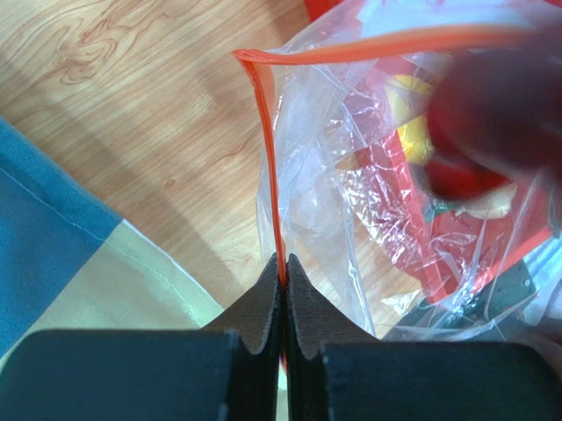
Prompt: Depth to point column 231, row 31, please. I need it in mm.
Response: about 296 millimeters

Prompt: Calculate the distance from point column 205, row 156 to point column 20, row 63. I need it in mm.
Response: about 134 millimeters

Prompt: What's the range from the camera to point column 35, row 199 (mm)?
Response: about 204 millimeters

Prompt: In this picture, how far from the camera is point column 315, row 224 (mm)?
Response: about 350 millimeters

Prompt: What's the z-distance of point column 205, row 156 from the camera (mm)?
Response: about 303 millimeters

